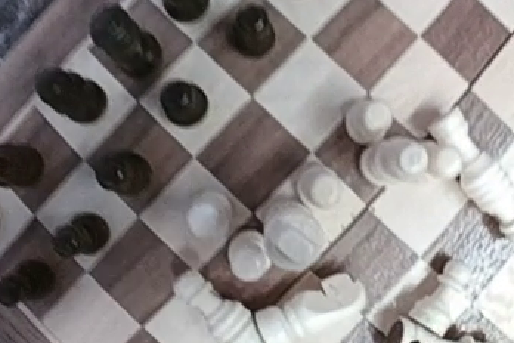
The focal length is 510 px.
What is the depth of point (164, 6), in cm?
18.4
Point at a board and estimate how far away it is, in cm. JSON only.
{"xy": [471, 15], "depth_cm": 19.1}
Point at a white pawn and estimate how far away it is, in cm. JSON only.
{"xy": [393, 161], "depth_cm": 14.7}
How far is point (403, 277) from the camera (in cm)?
17.8
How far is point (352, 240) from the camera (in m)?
0.18
